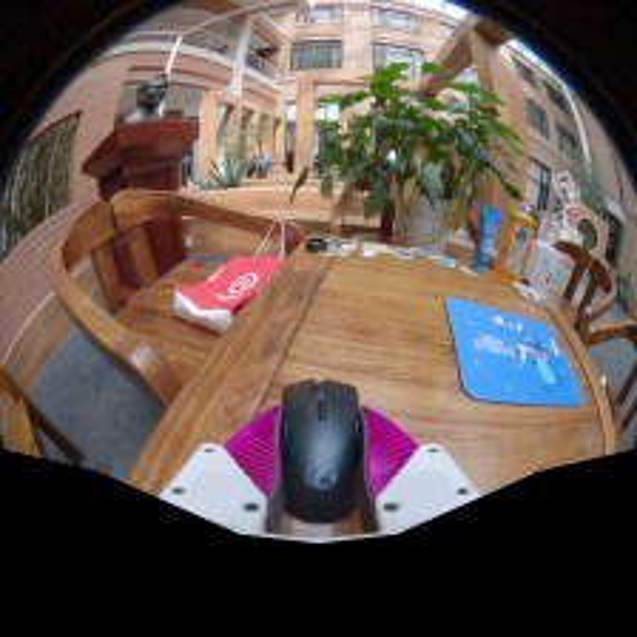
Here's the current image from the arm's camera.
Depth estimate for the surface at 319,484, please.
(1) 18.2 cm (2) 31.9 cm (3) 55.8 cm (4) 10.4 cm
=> 4
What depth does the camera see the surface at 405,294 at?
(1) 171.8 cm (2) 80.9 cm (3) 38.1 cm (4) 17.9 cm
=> 3
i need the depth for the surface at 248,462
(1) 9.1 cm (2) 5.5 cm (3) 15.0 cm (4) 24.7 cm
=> 1
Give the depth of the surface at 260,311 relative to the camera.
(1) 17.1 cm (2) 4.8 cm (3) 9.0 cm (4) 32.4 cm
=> 4
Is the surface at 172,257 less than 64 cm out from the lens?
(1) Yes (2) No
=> 2
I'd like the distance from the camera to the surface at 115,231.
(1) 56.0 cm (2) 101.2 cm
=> 1
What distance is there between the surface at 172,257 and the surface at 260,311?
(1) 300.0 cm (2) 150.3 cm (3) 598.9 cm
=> 2
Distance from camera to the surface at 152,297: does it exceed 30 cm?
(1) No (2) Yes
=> 2
